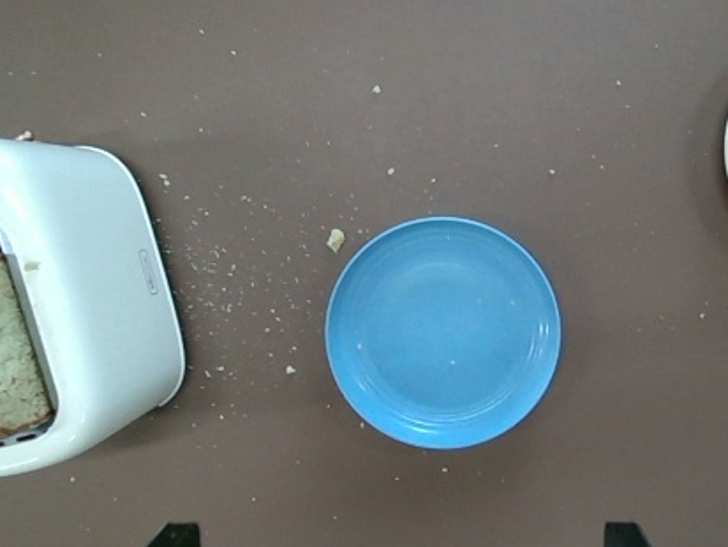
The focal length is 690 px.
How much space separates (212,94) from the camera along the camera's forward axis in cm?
59.6

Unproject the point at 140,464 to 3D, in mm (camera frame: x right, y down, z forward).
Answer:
(-200, 172, 640)

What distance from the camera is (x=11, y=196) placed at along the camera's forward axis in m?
0.459

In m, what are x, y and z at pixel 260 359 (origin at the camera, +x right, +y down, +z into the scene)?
(-0.090, 0.075, 0.615)

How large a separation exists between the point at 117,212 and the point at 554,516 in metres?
0.449

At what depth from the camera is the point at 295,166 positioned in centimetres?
59.4

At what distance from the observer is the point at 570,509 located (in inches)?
23.38

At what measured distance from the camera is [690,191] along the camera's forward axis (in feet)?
1.806

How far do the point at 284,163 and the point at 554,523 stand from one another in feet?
1.305

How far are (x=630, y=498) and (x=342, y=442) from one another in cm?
26.3

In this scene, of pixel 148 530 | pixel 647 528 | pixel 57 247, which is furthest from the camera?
pixel 148 530

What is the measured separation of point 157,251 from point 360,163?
186 mm

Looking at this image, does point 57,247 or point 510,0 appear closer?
point 57,247

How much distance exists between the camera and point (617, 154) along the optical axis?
55.6 cm

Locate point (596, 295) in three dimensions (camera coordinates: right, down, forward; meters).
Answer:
(0.201, 0.019, 0.571)

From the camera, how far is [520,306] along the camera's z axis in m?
0.569

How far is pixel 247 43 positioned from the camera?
0.588 metres

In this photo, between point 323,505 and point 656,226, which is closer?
point 656,226

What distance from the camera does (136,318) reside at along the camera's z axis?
1.772 feet

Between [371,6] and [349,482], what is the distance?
0.413 metres

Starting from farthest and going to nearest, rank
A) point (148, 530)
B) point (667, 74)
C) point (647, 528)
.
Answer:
point (148, 530) > point (647, 528) > point (667, 74)

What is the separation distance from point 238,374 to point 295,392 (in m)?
0.052
